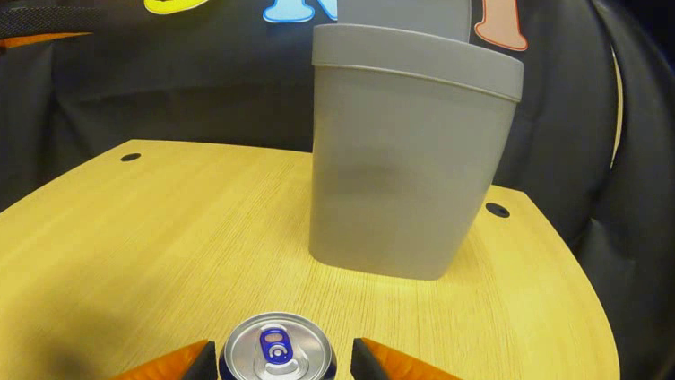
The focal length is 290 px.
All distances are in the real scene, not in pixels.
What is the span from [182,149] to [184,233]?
14.63 inches

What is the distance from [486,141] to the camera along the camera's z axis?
232 mm

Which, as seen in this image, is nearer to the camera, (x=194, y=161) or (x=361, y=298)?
(x=361, y=298)

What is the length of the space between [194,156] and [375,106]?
1.605ft

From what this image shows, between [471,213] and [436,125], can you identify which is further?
[471,213]

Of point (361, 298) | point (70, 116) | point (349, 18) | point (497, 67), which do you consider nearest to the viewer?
point (497, 67)

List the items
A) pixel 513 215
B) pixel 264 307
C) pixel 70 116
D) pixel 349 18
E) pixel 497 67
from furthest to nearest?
pixel 70 116 → pixel 513 215 → pixel 349 18 → pixel 264 307 → pixel 497 67

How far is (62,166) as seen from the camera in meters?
0.664

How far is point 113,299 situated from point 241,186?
0.299m

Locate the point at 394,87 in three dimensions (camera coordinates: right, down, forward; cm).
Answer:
(4.9, -9.4, 21.6)

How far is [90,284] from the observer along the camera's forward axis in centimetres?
21.7

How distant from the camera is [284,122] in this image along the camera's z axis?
0.683 m

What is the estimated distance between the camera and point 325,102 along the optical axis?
9.39 inches

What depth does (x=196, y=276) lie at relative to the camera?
271mm

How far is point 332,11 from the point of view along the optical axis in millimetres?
521

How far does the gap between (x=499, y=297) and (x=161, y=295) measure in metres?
0.403

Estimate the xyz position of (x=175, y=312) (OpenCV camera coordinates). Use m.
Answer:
(-0.154, 0.133, 0.221)

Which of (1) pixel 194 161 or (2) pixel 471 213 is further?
(1) pixel 194 161

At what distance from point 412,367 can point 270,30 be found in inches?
27.92

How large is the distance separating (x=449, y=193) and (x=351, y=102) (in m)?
0.132

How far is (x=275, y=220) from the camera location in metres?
0.391

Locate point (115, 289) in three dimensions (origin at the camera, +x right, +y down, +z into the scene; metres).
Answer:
(-0.237, 0.118, 0.223)

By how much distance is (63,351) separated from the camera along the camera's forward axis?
131 mm
